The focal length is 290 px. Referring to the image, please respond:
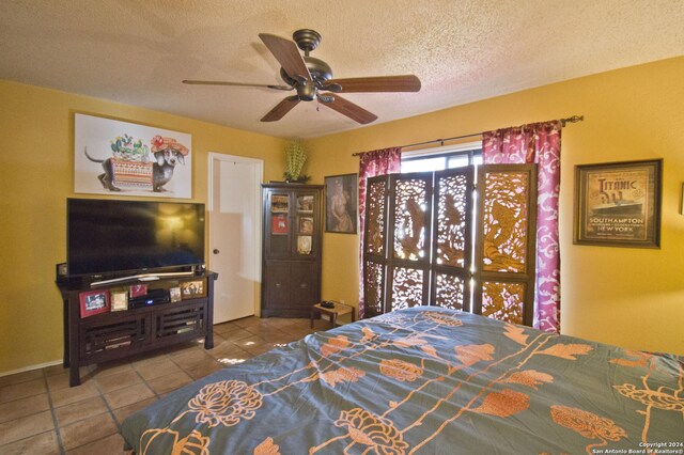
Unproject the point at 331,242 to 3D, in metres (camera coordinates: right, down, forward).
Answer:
(-0.14, 0.22, 4.14)

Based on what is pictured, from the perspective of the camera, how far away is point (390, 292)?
10.4 feet

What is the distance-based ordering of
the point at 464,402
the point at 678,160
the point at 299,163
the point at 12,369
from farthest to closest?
the point at 299,163
the point at 12,369
the point at 678,160
the point at 464,402

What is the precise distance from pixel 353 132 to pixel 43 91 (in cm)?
312

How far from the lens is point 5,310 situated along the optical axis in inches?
103

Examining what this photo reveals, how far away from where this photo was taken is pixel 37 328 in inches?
109

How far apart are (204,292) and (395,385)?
2720 mm

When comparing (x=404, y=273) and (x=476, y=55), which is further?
(x=404, y=273)

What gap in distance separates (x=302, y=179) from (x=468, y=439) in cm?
380

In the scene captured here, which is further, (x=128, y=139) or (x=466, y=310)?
(x=128, y=139)

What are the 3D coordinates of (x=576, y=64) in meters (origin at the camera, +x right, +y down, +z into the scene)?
(1.71, -1.19, 2.14)

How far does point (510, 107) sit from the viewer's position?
265cm

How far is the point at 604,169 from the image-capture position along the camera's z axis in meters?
2.22

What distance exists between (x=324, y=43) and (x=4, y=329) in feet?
11.9

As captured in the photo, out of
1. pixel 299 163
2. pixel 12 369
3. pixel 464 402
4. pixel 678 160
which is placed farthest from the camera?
pixel 299 163

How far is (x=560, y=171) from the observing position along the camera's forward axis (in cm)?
239

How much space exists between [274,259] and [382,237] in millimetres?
1730

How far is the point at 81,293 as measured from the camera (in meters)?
2.49

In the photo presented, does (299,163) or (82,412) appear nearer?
(82,412)

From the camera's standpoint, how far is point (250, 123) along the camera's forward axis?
3.74 m

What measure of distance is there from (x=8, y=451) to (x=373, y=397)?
2.35 metres

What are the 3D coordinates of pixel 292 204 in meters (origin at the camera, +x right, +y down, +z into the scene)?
(-0.71, -0.33, 4.20)

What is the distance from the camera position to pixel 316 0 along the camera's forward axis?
1.56 m
